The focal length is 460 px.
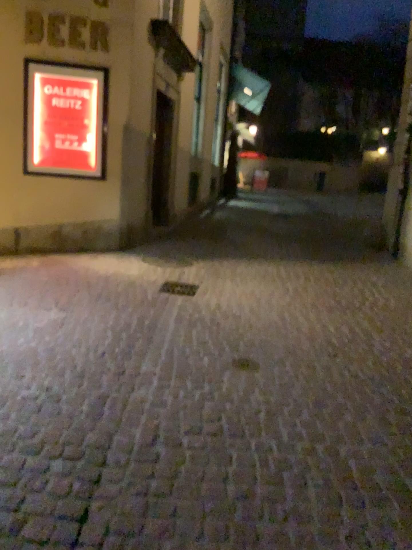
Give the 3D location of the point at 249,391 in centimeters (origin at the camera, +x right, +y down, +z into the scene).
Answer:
(26, 72, 275)

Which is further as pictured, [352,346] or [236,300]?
[236,300]

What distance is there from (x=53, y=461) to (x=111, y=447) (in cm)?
27

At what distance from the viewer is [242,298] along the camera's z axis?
4.68 metres

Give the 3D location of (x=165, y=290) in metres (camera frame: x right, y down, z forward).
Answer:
(-0.41, 0.22, 4.78)

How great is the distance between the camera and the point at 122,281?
16.1ft

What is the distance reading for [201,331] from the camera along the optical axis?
3734mm

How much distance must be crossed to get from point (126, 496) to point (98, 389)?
87cm

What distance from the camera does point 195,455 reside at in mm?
2111

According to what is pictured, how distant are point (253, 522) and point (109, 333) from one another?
6.64 ft

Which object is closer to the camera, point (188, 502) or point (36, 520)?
point (36, 520)

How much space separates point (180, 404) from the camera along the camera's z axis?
255cm

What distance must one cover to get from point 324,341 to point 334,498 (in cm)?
184

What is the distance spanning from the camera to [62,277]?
4816 millimetres

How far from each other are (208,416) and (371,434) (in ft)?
2.76

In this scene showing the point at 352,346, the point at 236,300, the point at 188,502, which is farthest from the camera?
the point at 236,300

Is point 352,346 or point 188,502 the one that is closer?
point 188,502

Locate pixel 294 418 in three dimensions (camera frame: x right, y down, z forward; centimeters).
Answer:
(47, 80, 246)

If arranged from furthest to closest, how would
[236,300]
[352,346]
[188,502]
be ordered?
1. [236,300]
2. [352,346]
3. [188,502]

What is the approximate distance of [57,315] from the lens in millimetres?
3701

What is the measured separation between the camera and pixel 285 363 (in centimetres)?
319

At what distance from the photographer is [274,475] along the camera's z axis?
2006 mm

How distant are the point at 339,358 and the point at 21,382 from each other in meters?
2.12
